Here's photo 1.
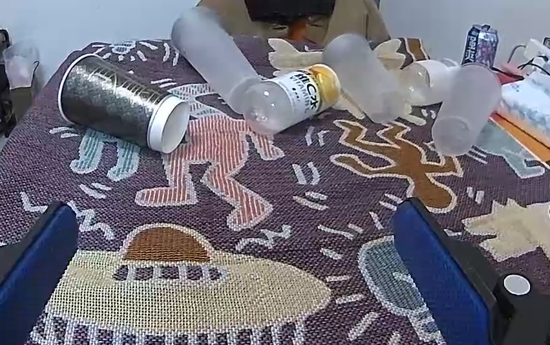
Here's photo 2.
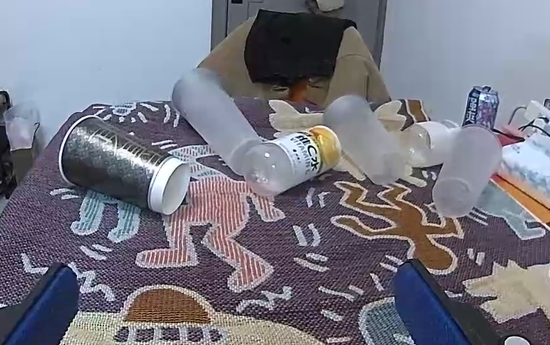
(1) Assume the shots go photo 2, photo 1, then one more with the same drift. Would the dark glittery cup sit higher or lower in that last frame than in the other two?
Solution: higher
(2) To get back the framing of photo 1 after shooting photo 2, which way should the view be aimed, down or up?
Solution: down
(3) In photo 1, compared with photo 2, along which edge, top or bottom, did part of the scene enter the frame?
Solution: bottom
